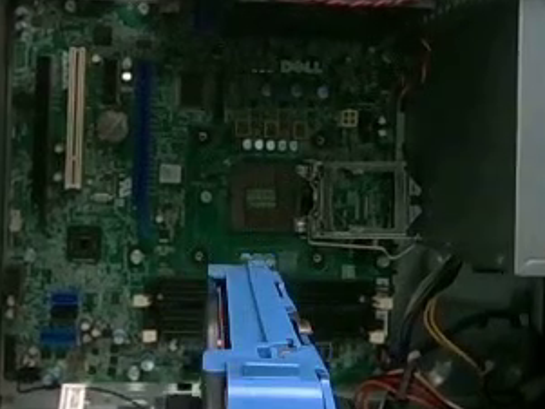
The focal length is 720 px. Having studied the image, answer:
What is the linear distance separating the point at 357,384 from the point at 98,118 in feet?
0.78

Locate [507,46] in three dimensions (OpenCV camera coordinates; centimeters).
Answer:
(10.9, -7.4, 33.7)

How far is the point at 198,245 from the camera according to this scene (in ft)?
1.48

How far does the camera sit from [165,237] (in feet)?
1.47

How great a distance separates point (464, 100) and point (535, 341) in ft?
0.64

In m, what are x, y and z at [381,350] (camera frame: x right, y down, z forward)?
(0.068, 0.091, 0.468)

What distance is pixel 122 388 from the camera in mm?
454

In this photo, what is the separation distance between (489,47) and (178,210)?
0.21 meters

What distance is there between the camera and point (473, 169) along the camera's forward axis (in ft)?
1.23

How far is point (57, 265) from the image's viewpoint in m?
0.44

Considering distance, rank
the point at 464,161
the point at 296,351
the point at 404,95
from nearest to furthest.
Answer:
the point at 296,351, the point at 464,161, the point at 404,95

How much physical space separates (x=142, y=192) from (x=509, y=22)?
231mm

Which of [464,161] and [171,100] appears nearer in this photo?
[464,161]

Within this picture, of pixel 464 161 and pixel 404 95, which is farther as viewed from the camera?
pixel 404 95

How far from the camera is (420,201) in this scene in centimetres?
44.5

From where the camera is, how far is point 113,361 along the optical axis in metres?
0.45

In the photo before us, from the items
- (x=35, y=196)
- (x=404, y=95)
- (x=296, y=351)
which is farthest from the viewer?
(x=404, y=95)

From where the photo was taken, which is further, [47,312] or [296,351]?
[47,312]

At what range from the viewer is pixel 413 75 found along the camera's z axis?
0.46 meters

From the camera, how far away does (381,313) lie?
46.6 centimetres

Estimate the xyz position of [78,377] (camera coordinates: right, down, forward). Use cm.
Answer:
(-12.1, 10.7, 44.6)

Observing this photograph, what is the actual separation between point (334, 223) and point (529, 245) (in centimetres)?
14.9

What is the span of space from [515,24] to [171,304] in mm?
255
